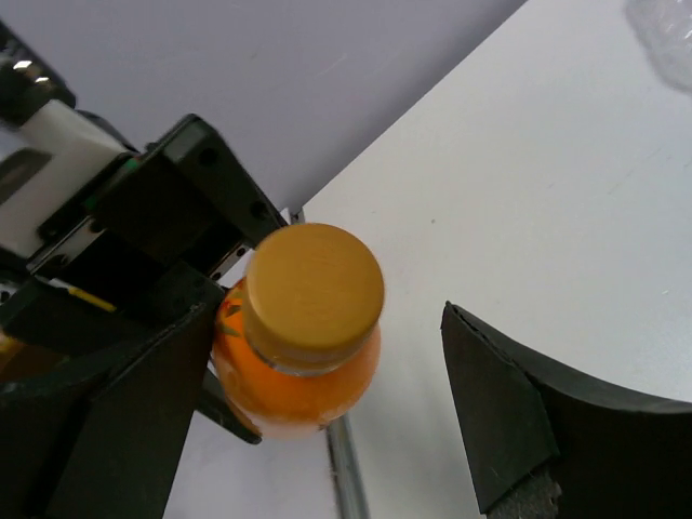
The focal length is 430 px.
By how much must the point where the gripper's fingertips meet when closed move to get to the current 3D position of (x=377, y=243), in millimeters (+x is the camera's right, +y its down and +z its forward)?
(53, -49, 473)

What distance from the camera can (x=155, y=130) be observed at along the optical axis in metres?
0.699

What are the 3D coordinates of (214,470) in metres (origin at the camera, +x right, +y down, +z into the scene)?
(-0.201, 0.313, 0.641)

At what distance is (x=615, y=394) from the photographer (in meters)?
0.075

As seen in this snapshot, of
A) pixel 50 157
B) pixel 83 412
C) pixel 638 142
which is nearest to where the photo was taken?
pixel 83 412

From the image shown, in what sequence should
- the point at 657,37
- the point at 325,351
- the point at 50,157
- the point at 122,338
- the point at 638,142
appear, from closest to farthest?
the point at 325,351
the point at 50,157
the point at 122,338
the point at 638,142
the point at 657,37

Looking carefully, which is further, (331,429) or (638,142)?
(331,429)

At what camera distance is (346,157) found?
2.652 feet

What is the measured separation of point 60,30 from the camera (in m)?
0.573

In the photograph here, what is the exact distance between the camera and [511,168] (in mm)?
516

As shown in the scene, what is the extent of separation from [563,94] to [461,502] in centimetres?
47.3

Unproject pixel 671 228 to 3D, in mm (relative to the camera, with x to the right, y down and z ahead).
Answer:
(287, -33, 368)

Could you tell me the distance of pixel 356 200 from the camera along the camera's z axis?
71.1cm

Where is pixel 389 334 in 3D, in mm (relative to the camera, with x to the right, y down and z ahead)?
(55, 86, 533)

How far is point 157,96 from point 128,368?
2.271 feet

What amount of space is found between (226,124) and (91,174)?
1.956ft

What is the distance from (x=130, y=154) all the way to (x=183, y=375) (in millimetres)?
106

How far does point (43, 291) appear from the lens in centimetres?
15.8

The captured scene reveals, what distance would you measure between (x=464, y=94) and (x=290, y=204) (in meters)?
0.391

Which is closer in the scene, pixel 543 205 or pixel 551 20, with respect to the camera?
pixel 543 205

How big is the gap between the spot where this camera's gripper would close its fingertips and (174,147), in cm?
9.2

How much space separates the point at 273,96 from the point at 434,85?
0.282 m

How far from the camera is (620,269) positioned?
382 mm

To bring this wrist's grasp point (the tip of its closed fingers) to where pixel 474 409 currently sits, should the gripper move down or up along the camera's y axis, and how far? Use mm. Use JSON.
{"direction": "down", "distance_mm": 22}

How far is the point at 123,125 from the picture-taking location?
67.8cm

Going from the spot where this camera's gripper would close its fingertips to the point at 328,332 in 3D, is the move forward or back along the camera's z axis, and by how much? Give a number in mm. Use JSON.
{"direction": "back", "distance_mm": 48}
